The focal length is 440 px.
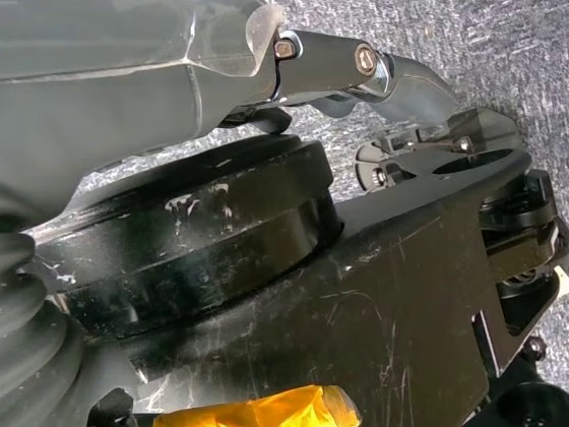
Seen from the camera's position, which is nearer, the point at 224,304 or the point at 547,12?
the point at 224,304

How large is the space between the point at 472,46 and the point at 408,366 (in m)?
0.526

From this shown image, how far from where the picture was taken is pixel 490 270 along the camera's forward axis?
0.192 meters

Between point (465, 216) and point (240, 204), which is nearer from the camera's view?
point (240, 204)

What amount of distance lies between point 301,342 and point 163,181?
0.065 meters

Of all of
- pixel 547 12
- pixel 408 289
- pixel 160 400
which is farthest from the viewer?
pixel 547 12

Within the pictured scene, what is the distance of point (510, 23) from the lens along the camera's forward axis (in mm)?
529

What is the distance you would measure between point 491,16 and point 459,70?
0.074m

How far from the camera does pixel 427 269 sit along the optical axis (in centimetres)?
16.8

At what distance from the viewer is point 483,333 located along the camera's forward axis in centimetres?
18.9

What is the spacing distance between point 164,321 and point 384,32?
0.577m

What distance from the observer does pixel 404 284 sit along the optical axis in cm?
16.1

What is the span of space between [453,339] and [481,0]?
520mm

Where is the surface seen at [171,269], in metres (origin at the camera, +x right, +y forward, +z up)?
(-0.033, 0.132, -0.017)

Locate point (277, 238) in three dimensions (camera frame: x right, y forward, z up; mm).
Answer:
(-2, 142, -8)

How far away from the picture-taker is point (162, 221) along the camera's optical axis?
127 mm

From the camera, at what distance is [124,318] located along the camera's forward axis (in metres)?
0.137

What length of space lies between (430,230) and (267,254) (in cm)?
7.1

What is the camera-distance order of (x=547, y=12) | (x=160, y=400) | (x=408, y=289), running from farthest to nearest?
(x=547, y=12), (x=408, y=289), (x=160, y=400)

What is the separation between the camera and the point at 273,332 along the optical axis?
0.134 metres

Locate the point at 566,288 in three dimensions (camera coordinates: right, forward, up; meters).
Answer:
(0.403, 0.578, -0.107)

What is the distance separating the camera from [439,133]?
0.593 meters

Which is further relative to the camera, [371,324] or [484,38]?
[484,38]
